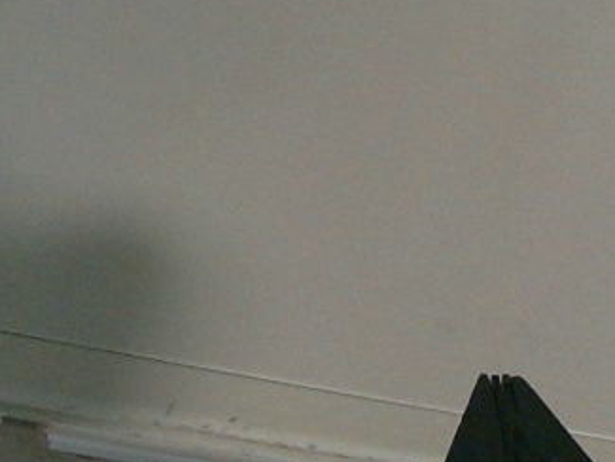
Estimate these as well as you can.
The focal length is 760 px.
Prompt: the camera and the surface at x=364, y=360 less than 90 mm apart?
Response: nope

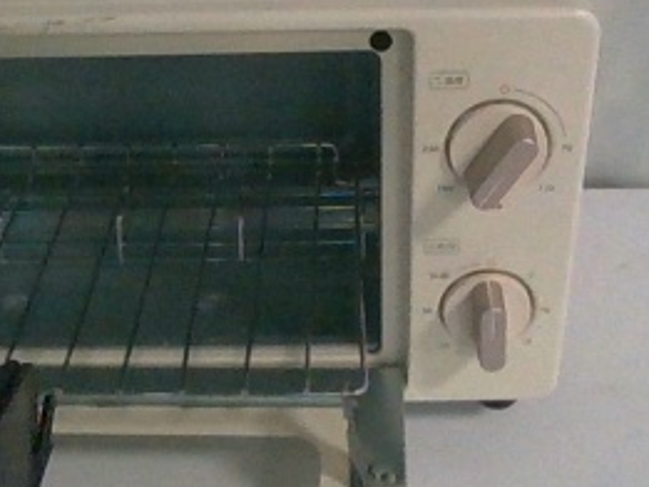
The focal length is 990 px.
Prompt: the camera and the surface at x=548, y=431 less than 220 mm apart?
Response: nope

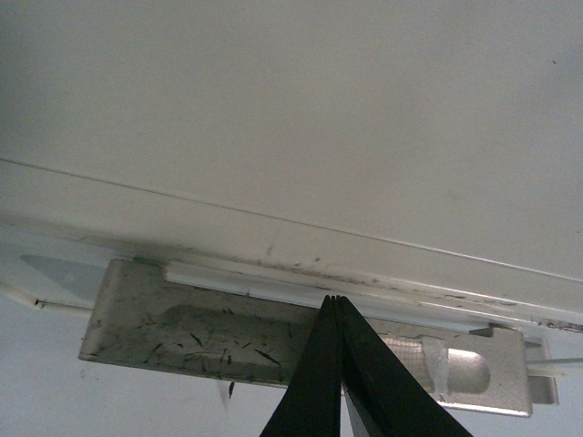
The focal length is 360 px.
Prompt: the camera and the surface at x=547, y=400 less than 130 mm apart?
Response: nope

